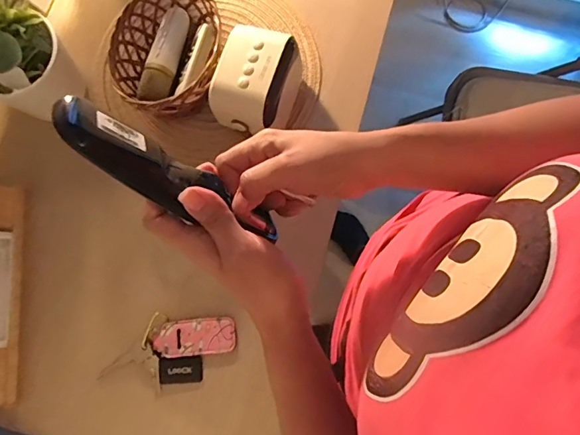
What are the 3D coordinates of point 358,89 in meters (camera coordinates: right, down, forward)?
(0.094, -0.177, 0.615)

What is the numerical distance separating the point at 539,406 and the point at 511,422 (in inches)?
0.50

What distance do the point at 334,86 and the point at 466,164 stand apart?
340 millimetres

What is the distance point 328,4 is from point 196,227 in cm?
47.8

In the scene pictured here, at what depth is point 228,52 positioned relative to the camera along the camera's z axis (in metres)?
0.492

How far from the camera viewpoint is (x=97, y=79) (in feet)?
1.879

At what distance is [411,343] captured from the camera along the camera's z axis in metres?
0.238

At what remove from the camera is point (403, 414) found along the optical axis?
219 millimetres

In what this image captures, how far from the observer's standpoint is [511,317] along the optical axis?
207mm

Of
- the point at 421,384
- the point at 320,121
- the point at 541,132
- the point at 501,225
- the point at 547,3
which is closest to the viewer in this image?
the point at 421,384

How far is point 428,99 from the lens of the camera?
130.4cm

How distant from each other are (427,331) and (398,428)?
0.050m

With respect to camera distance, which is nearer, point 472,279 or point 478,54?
point 472,279

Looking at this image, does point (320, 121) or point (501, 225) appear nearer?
point (501, 225)

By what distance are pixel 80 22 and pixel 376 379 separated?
58.7 centimetres

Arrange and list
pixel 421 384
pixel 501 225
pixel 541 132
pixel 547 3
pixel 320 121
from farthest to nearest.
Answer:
pixel 547 3 → pixel 320 121 → pixel 541 132 → pixel 501 225 → pixel 421 384

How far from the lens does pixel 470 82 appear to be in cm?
87.9

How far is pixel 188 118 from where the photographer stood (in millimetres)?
560

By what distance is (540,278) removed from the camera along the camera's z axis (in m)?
0.208

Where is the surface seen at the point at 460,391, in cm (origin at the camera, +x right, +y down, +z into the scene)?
(7.8, 8.0, 20.3)

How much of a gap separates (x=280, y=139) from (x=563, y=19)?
4.459ft

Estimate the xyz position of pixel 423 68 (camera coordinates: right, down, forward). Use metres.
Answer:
(0.392, -0.439, 1.310)

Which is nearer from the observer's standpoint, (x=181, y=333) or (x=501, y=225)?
(x=501, y=225)
